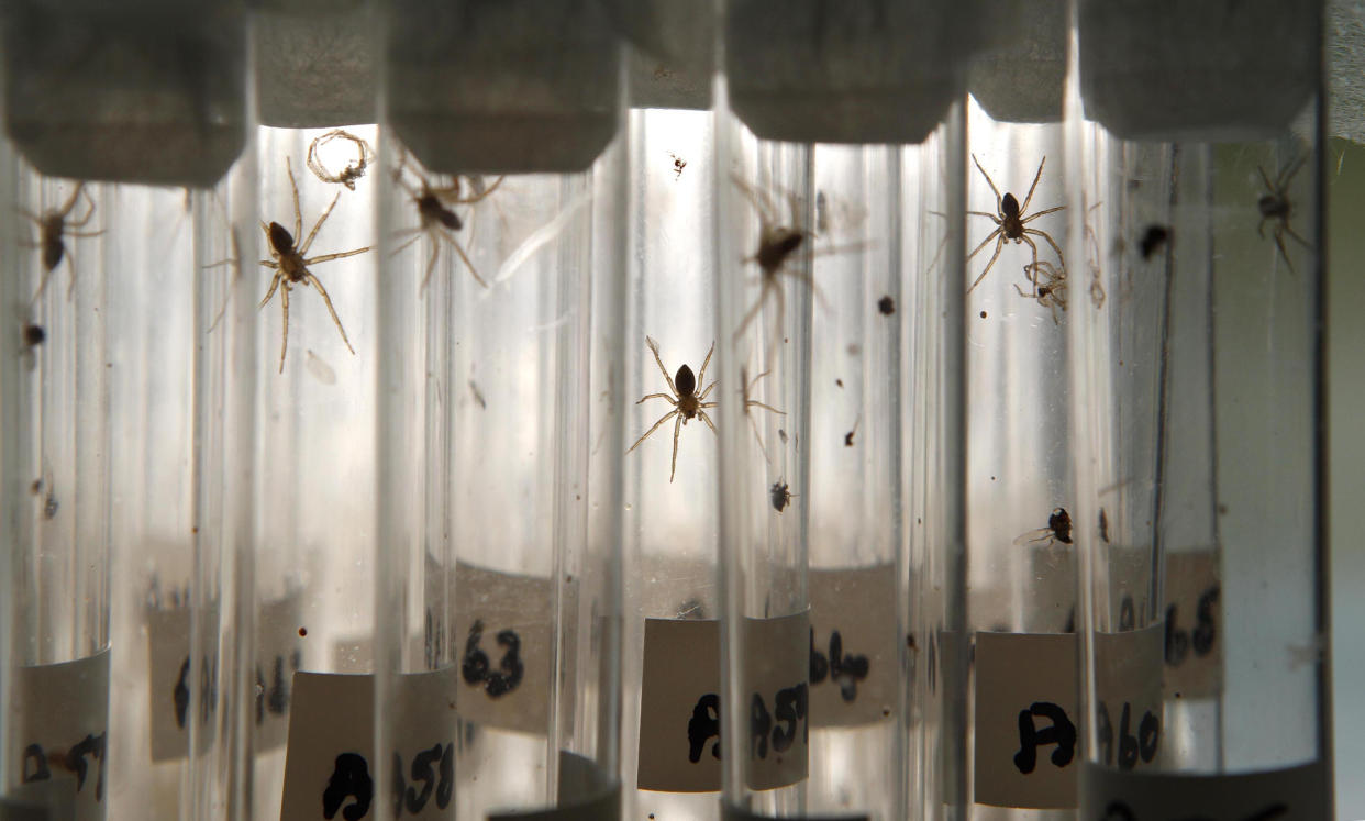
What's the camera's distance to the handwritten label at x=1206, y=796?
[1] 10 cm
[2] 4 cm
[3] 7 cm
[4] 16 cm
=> 1
